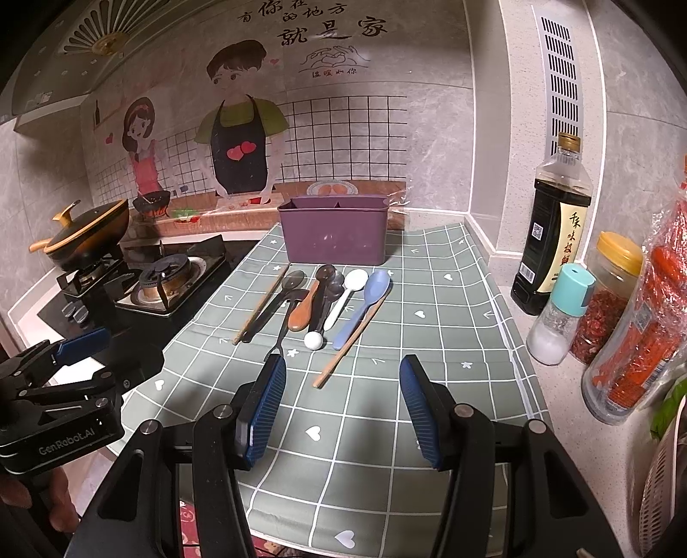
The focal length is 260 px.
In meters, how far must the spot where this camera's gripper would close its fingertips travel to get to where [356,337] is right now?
0.187

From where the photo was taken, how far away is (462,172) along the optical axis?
0.490 meters

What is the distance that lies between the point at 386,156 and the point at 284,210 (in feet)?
0.840

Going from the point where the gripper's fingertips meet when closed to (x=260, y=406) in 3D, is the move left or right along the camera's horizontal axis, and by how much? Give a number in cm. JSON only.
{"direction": "left", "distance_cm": 2.8}

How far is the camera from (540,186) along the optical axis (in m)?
0.254

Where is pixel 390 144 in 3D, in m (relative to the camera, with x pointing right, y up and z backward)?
(0.100, 0.311, -0.491)

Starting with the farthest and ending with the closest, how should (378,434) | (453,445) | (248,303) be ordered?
1. (248,303)
2. (378,434)
3. (453,445)

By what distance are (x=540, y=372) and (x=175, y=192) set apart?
3.052 ft

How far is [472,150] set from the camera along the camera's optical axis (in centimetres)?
45.6

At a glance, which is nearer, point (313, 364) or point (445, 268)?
point (313, 364)

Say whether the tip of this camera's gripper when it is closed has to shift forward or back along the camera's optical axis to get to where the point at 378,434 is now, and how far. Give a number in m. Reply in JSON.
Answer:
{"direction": "forward", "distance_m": 0.083}

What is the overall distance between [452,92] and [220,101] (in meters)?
0.536

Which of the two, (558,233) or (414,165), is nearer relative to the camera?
(558,233)

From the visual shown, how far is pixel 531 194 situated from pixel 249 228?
2.090 feet

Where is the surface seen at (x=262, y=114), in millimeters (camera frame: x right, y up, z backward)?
(-185, 407, -489)

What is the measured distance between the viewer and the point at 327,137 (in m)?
0.506

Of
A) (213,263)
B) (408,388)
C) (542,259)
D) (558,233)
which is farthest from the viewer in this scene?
(213,263)

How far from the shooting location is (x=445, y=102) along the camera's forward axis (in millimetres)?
411

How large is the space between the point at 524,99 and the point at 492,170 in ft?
0.501

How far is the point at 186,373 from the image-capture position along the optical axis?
0.894 ft

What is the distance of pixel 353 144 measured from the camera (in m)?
0.505

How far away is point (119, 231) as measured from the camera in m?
0.544

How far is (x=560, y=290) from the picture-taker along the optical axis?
0.708ft

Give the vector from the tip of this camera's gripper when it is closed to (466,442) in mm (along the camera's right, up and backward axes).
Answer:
(33, -5, 71)

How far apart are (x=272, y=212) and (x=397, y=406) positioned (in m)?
0.543

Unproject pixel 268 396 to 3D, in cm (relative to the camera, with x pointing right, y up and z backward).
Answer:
(-2.7, -3.8, -8.7)

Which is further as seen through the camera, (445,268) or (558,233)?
(445,268)
